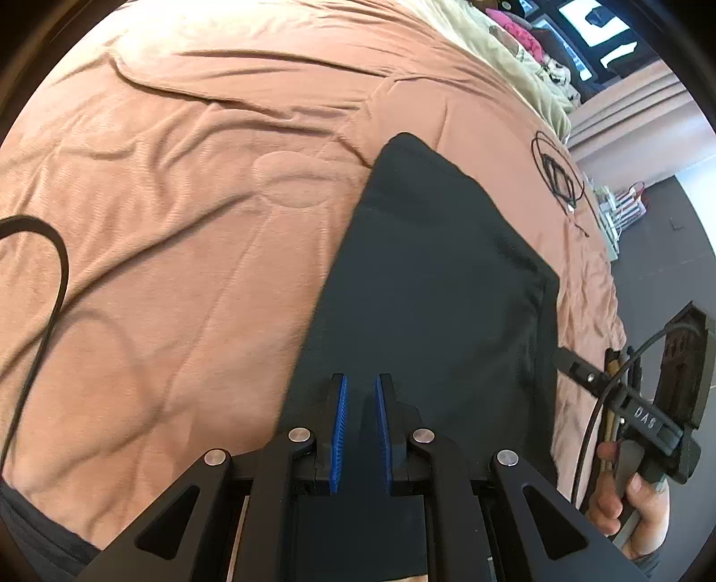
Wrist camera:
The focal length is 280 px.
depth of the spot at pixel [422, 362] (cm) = 15
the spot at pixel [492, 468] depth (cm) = 6
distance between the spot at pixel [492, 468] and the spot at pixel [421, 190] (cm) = 16
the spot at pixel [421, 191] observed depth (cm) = 16
